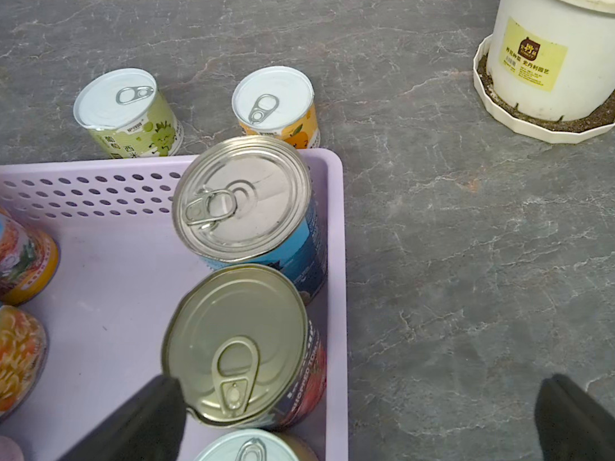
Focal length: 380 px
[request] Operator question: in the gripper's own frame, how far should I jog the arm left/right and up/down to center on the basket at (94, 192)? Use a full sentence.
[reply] Move the gripper 21.8 centimetres to the left and 5.7 centimetres down.
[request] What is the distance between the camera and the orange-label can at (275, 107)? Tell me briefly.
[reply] 34.4 centimetres or so.
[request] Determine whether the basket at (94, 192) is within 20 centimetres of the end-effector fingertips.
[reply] nope
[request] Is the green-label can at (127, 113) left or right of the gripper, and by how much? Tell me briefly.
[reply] Roughly 21.3 centimetres to the left.
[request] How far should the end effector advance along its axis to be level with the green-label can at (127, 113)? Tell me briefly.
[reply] Approximately 27.3 centimetres.
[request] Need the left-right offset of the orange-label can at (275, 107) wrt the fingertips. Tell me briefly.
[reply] Maybe 7.6 centimetres to the left.
